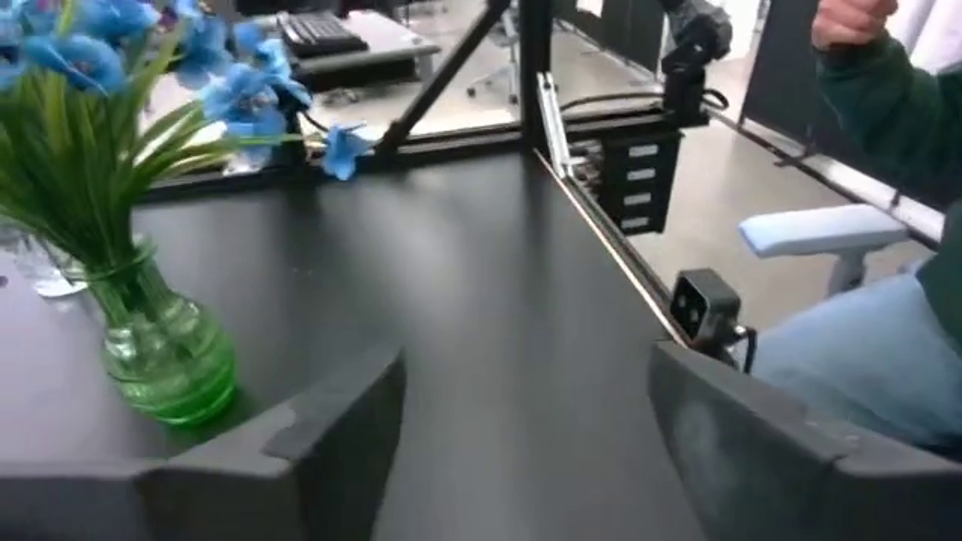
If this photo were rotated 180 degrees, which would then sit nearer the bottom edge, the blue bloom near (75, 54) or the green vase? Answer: the blue bloom
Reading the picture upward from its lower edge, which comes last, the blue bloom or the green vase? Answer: the blue bloom
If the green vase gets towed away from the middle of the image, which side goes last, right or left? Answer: right
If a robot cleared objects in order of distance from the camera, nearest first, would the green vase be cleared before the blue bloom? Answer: no
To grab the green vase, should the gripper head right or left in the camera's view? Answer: left
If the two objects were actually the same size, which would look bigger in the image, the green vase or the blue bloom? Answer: the blue bloom
